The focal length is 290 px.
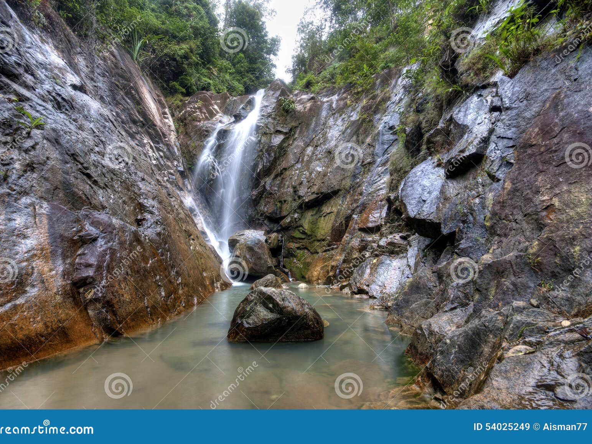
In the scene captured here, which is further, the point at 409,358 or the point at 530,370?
the point at 409,358

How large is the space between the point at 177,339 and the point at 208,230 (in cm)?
883

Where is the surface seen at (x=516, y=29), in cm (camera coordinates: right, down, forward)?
(365, -319, 485)

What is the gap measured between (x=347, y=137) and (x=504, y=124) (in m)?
8.97

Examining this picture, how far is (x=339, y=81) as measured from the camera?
51.8 ft

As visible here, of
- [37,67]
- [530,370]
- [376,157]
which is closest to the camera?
[530,370]

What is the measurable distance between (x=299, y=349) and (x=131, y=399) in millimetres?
2169

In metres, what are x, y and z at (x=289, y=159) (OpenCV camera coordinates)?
(-0.32, -3.17, 14.68)

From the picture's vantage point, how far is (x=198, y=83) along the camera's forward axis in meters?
19.2

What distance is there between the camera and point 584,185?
2902 millimetres

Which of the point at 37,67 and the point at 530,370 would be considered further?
the point at 37,67

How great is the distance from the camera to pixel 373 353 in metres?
4.03

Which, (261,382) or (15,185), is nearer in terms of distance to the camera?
(261,382)

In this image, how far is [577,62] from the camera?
3615 millimetres

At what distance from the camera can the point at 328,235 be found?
11749 mm

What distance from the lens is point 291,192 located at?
13.7 metres

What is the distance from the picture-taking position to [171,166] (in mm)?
12852

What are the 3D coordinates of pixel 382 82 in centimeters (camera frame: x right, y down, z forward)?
(391, -631, 1314)

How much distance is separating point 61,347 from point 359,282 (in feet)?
22.1

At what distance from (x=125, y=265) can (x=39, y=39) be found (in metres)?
6.91

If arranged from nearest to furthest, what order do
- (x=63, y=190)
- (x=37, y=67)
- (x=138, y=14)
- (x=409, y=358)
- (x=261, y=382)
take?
(x=261, y=382), (x=409, y=358), (x=63, y=190), (x=37, y=67), (x=138, y=14)

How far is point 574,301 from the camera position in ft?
8.01

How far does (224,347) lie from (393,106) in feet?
36.4
